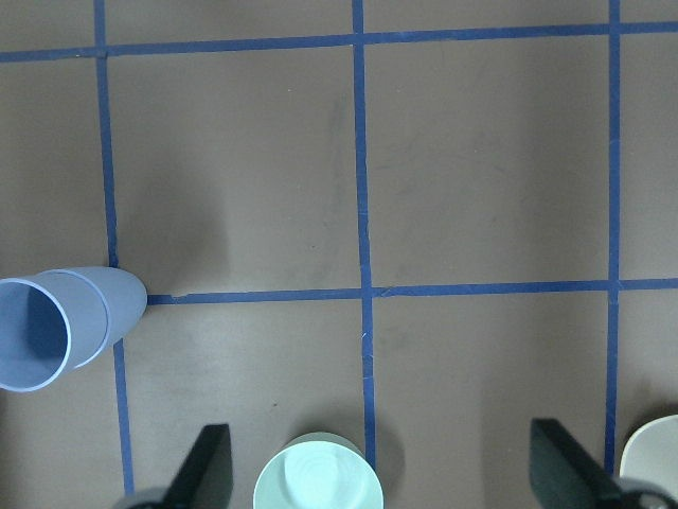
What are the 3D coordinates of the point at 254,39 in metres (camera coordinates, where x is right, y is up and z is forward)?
(-0.084, 0.196, 0.455)

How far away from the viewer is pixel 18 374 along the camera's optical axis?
14.02 inches

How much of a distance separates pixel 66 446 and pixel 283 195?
0.337 meters

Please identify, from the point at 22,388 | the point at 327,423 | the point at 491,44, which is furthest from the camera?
the point at 327,423

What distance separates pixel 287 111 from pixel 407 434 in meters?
0.334

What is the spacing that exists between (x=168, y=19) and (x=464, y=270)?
0.364 metres

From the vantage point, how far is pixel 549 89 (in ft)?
1.491

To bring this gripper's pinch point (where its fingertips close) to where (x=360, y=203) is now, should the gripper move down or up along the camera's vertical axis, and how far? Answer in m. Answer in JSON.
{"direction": "up", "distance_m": 0.106}

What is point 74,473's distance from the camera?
1.625 feet

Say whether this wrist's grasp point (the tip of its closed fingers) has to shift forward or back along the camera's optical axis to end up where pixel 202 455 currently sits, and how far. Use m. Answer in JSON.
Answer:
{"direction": "back", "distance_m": 0.036}

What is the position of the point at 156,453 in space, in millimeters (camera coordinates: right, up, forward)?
(-190, -203, 492)

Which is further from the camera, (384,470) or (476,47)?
(384,470)

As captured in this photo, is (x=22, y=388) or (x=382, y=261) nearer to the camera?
(x=22, y=388)

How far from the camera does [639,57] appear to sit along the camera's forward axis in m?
0.450

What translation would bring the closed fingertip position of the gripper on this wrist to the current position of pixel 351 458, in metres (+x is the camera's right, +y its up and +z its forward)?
(-0.005, -0.145, 0.325)

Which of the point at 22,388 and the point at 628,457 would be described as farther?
the point at 628,457

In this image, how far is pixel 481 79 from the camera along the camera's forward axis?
45.5 cm

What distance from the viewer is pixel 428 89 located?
0.456 metres

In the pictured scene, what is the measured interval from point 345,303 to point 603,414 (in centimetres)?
27.6

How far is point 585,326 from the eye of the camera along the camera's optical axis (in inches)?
18.64

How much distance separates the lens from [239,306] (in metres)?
0.478

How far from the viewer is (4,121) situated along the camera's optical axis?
0.465 metres

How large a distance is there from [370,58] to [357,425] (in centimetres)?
35.3

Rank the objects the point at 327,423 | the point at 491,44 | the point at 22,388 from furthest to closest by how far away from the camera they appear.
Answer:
the point at 327,423
the point at 491,44
the point at 22,388

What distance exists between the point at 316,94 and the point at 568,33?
0.239m

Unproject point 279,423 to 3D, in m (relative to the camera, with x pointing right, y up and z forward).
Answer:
(-0.066, -0.172, 0.487)

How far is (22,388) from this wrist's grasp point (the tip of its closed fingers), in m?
0.298
